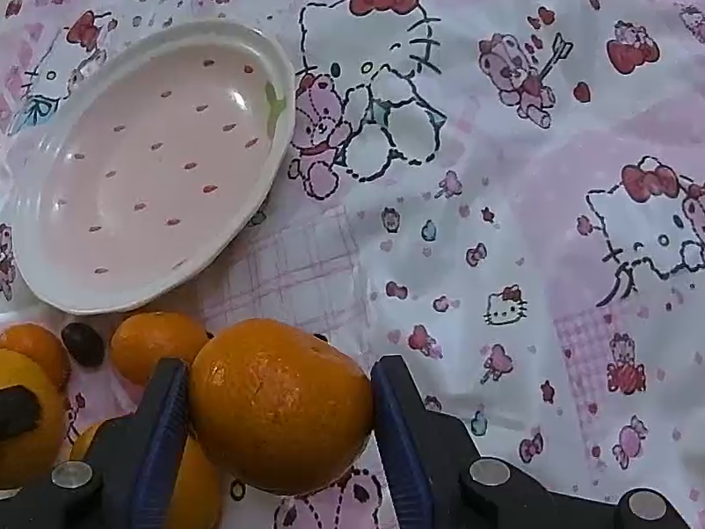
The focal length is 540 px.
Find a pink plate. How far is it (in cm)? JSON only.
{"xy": [168, 148], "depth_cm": 32.6}
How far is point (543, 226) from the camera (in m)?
0.194
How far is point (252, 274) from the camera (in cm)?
24.9
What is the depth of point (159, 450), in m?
0.086
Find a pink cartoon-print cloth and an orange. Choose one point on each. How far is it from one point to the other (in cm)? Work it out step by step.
Pink cartoon-print cloth: at (646, 135), depth ≈ 19.1 cm
Orange: at (280, 405), depth ≈ 10.8 cm
Gap across the image ≈ 17.4 cm
Depth gap = 19.1 - 10.8 = 8.3 cm
Total distance = √(gap across the image² + depth gap²) = √(17.4² + 8.3²) = 19.3 cm
